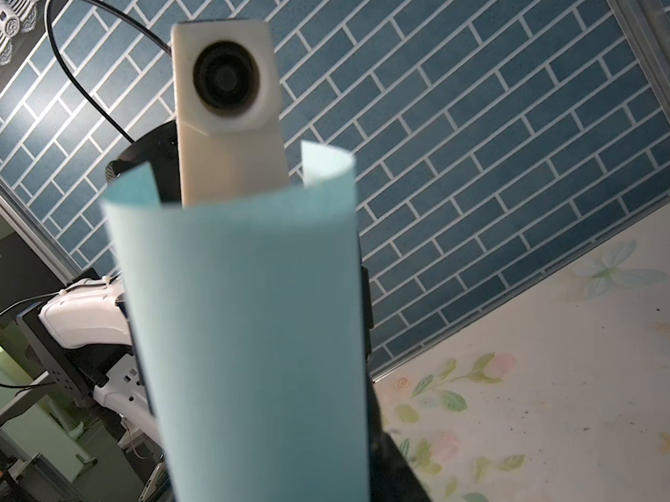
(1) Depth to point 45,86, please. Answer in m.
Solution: 0.556 metres
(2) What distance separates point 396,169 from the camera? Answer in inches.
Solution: 24.7 inches
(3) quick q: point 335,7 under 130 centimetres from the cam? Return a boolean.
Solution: true
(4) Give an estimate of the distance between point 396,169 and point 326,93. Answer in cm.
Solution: 16.7 centimetres
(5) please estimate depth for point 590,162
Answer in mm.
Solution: 647 millimetres
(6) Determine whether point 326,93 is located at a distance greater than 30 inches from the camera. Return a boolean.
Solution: false
